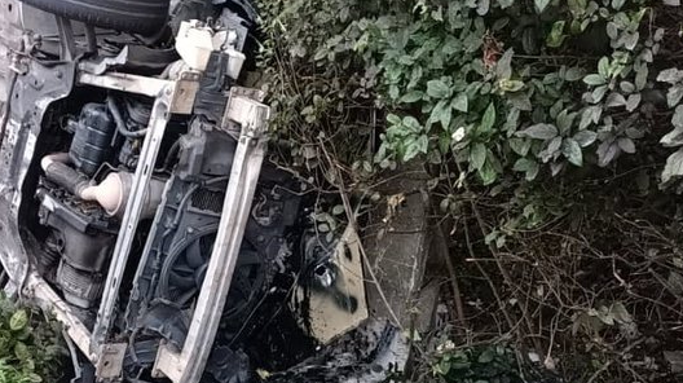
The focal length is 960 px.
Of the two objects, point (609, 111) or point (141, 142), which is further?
point (141, 142)

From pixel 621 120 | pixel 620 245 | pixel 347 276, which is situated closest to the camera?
pixel 621 120

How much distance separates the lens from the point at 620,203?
3040 millimetres

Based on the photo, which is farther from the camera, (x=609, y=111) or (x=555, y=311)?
(x=555, y=311)

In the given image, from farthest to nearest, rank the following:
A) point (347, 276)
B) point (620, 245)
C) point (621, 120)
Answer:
point (347, 276), point (620, 245), point (621, 120)

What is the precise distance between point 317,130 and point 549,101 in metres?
1.01

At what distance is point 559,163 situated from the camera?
2665mm

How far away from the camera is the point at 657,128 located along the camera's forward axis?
8.53 feet

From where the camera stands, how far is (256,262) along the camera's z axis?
12.0 ft

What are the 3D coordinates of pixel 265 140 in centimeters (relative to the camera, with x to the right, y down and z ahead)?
(-27, -18, 336)

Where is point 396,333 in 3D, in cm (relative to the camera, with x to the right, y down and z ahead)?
(21, 56, 377)

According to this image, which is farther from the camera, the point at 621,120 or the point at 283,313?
the point at 283,313

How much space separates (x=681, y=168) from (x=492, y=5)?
0.72m

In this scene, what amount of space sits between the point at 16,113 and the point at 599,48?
2.22 m

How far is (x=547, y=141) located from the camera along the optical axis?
2.62 metres

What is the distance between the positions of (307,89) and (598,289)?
121 centimetres

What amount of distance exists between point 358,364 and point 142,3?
161 cm

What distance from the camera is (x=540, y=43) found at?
2688mm

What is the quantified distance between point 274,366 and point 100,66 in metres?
1.36

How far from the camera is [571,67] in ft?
8.62

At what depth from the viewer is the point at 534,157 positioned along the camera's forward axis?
2.70 meters

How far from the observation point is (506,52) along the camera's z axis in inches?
105

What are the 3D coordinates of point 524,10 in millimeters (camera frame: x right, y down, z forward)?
(502, -496, 2642)
